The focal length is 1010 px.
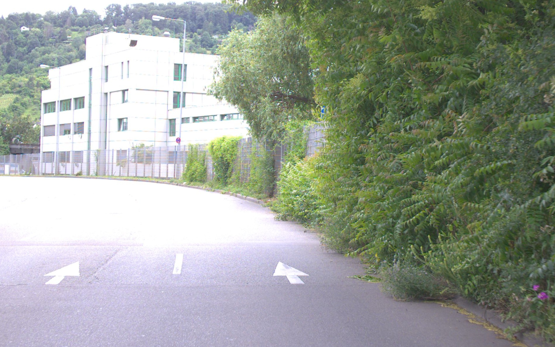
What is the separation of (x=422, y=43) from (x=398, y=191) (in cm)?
196

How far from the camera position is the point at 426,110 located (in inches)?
446

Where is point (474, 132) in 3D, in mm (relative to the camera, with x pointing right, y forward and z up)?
(1821, 9383, 380)

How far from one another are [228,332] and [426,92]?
3.73 m

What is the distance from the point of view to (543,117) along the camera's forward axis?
8156 millimetres

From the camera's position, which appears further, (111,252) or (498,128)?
(111,252)

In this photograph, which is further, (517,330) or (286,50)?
(286,50)

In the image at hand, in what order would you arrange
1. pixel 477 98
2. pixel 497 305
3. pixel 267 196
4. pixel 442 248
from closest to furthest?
1. pixel 497 305
2. pixel 477 98
3. pixel 442 248
4. pixel 267 196

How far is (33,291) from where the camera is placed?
1236cm

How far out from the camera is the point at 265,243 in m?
20.2

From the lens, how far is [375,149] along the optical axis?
47.0 ft

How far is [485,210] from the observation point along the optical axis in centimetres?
924

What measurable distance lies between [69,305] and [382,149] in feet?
16.2

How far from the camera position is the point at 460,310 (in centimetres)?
1083

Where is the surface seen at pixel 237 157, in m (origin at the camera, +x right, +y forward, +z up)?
(-2.00, 51.04, 0.78)

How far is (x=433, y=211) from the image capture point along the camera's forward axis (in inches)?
431

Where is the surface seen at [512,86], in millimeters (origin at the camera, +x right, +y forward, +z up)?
(2120, 9158, 780)

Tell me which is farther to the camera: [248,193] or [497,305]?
[248,193]

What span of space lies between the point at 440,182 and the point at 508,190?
332 centimetres

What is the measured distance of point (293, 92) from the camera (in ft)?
127

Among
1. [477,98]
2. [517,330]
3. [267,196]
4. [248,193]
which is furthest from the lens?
[248,193]

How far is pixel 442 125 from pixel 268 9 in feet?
16.7

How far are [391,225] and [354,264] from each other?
3727mm
